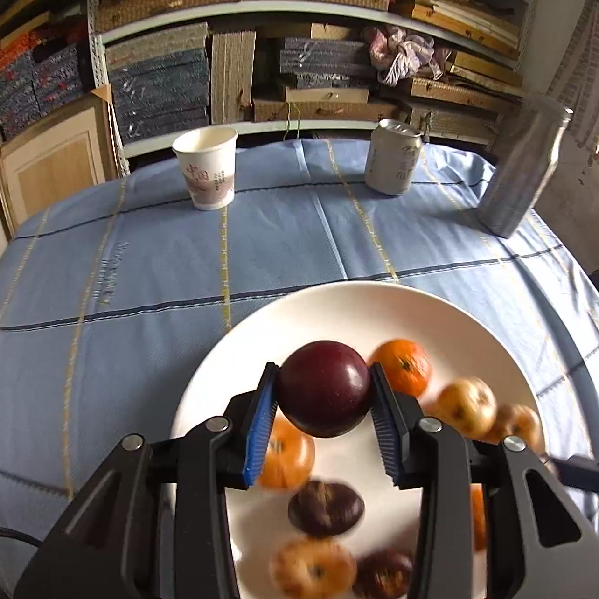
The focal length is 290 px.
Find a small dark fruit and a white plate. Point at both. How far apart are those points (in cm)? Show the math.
Small dark fruit: at (322, 385), depth ≈ 10.0 cm
White plate: at (361, 315), depth ≈ 21.5 cm
Difference in the image plane ≈ 3.5 cm
Depth difference = 21.5 − 10.0 = 11.5 cm
Distance = √(difference in the image plane² + depth difference²) = √(3.5² + 11.5²) = 12.0 cm
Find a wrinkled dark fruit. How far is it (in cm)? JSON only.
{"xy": [322, 509], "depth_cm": 12.0}
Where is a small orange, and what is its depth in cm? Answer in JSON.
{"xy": [405, 364], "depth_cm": 16.7}
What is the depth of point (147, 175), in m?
0.333
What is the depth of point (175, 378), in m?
0.191
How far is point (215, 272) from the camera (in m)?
0.253
